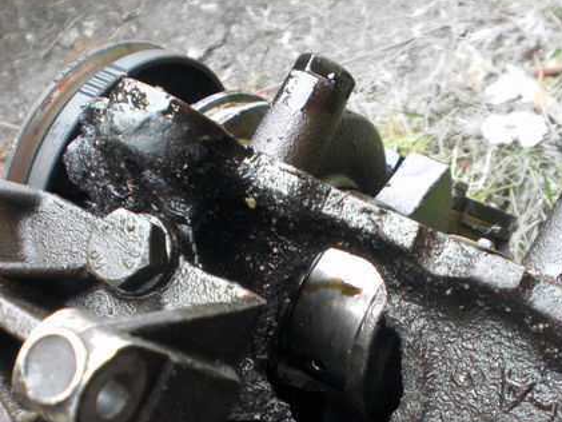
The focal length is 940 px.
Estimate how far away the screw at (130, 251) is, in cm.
23.6
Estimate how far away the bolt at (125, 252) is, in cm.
23.6
